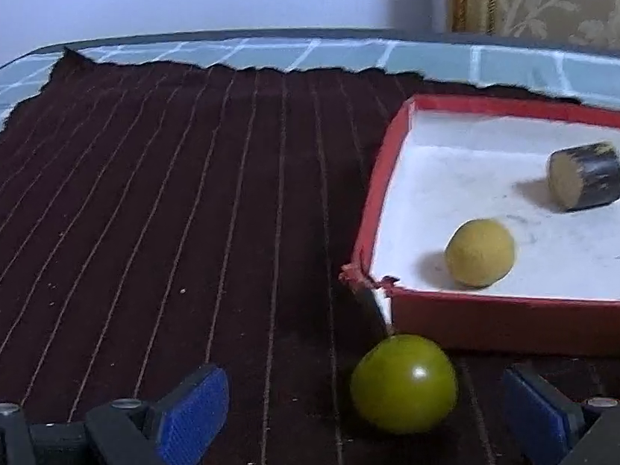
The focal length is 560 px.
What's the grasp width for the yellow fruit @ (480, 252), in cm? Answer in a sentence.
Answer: To grasp the yellow fruit @ (480, 252), the gripper must open about 3.1 cm.
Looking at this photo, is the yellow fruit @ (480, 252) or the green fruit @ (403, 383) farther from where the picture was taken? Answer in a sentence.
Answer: Comparing the green fruit @ (403, 383) and the yellow fruit @ (480, 252), the more distant object is the yellow fruit.
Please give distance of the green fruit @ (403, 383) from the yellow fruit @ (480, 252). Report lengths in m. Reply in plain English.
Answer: Straight-line distance, the green fruit @ (403, 383) to the yellow fruit @ (480, 252): 0.076 m.
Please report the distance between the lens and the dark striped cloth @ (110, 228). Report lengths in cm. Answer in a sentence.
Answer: The range from the camera to the dark striped cloth @ (110, 228) is 28.8 cm.
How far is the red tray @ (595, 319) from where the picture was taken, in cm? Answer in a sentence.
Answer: Seen from the camera, the red tray @ (595, 319) lies at a depth of 18.5 cm.
